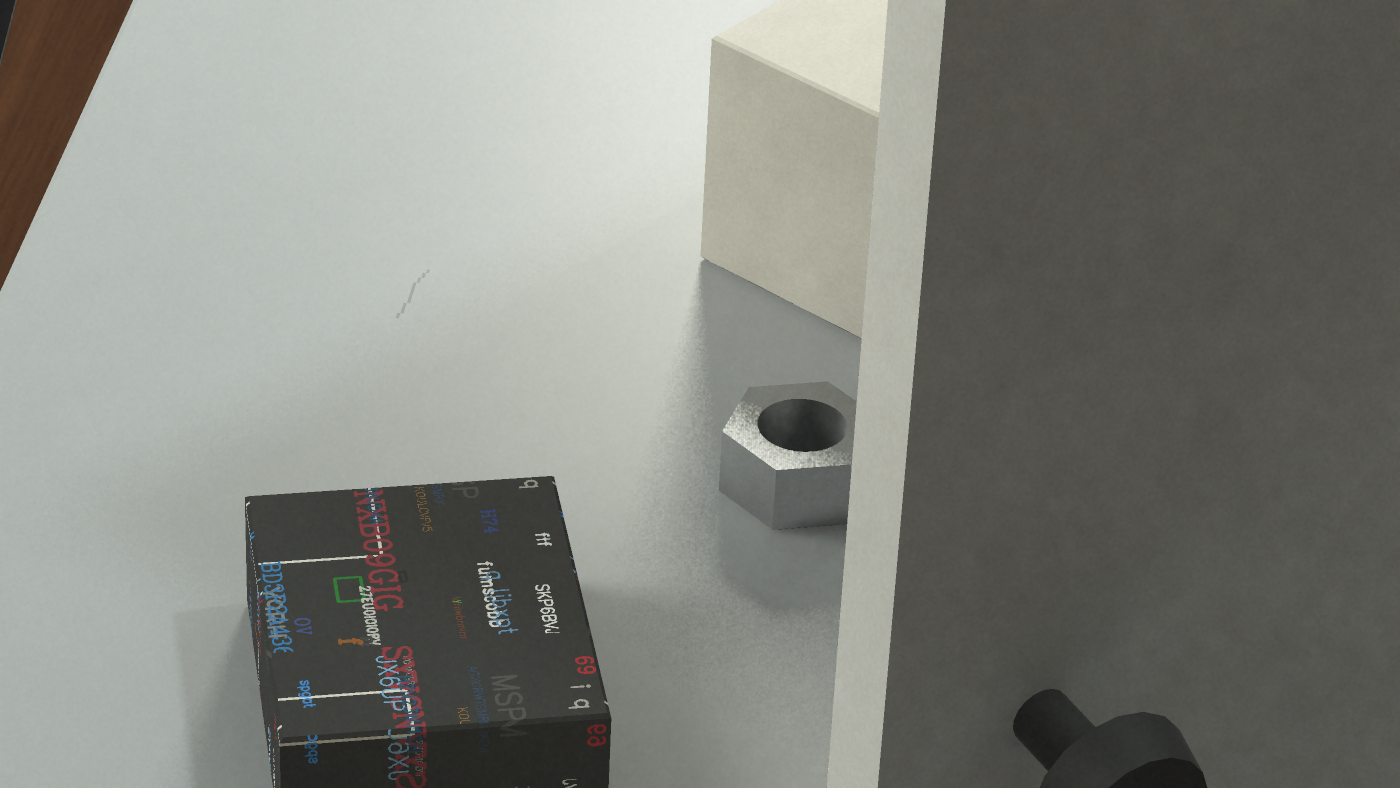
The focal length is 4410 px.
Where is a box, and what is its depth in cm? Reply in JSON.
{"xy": [424, 639], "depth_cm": 90.9}
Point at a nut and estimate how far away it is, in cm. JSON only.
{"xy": [790, 454], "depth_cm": 98.8}
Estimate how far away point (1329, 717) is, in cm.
71.8
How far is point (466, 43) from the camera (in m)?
1.159
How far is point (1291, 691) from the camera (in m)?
0.709
